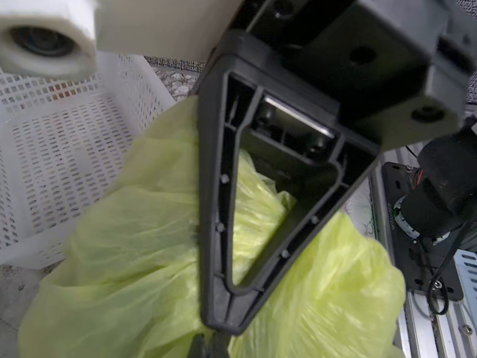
Q: What's the lateral misalignment of the plastic bag at column 111, row 324 relative to the jaws (cm)? Round it.
A: 3 cm left
Q: Would the hand remain short of the white perforated basket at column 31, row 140 following a 70 cm forward move along its axis? Yes or no?
A: no
Q: Is the white perforated basket leftwards compared to the claw? Yes or no?
A: yes
Q: depth from camera for the plastic bag at column 111, row 324
In cm, please. Round it.
A: 9 cm
